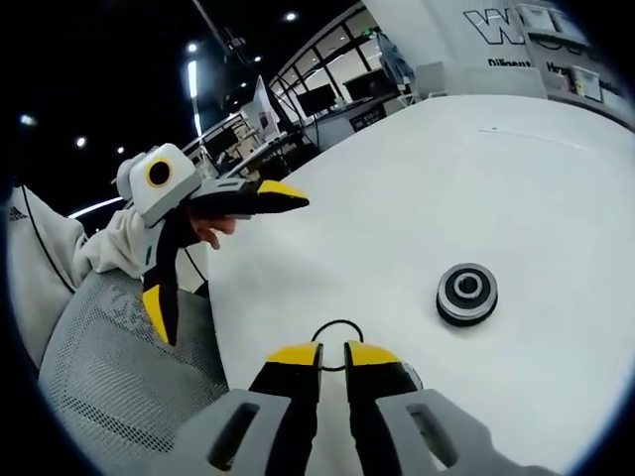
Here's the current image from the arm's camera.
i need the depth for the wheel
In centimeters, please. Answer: Roughly 10.6 cm
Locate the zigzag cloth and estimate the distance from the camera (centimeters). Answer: No zigzag cloth in view, so I can't say.
